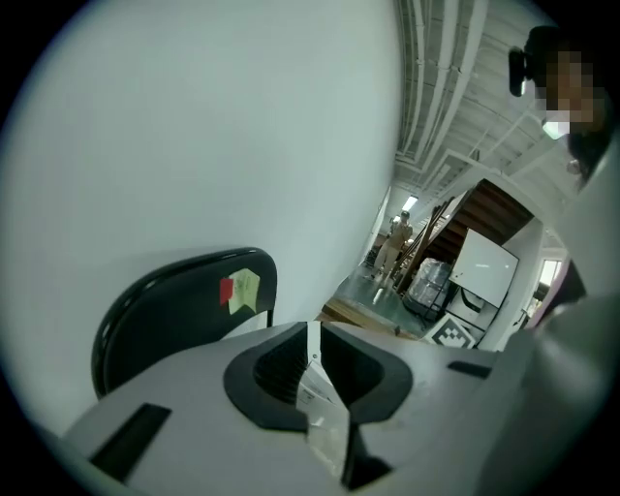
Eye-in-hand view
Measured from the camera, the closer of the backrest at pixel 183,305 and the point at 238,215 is the backrest at pixel 183,305.
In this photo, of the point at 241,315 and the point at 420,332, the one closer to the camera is the point at 241,315.
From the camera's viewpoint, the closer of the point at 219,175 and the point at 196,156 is the point at 196,156.
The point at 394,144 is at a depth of 1483 mm.
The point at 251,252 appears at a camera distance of 276 mm.
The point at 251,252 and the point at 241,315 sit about 130 mm from each other.
